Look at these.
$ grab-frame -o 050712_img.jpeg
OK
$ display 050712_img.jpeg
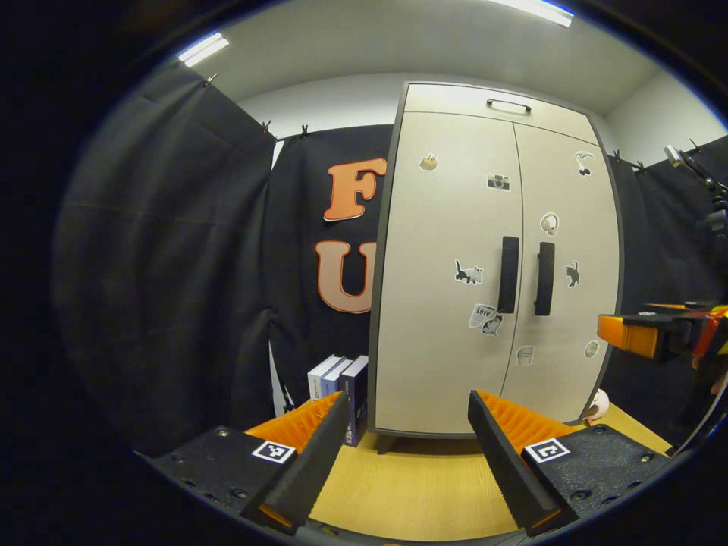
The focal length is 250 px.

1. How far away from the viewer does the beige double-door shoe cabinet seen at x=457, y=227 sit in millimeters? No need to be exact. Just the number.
403
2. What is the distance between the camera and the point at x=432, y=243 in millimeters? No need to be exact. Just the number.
414
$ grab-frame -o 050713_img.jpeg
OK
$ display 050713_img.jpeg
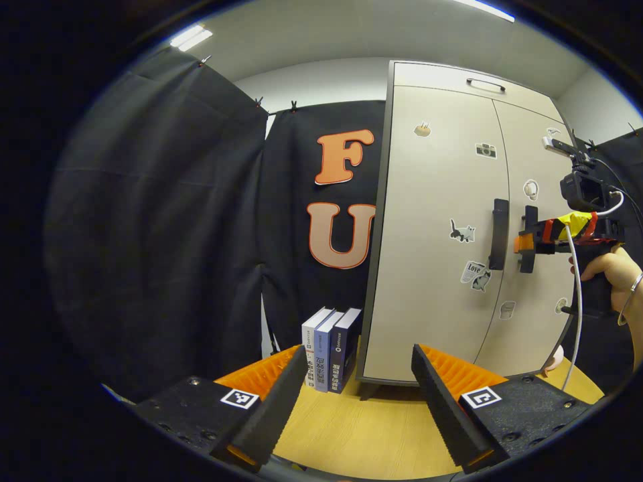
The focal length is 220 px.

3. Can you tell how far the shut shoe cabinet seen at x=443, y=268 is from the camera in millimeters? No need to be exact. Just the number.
347
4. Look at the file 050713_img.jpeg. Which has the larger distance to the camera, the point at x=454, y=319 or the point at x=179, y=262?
point at x=179, y=262
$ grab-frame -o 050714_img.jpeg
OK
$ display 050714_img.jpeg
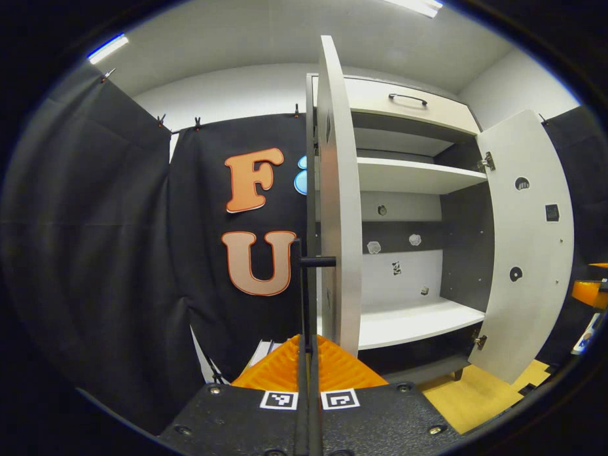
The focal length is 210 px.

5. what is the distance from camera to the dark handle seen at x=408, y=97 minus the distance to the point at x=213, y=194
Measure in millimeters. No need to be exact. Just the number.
-264
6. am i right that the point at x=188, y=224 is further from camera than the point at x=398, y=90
Yes.
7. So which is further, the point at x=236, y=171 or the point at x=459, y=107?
point at x=236, y=171
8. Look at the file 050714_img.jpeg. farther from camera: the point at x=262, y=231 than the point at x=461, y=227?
Yes.
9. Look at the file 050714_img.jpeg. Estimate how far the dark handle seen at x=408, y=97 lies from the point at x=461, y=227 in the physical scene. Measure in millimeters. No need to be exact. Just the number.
202
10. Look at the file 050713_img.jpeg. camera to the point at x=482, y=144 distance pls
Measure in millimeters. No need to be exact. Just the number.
308
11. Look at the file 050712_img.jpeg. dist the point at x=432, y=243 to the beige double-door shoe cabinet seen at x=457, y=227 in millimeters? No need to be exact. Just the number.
56
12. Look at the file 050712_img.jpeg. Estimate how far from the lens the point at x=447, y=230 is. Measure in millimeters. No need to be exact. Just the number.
408
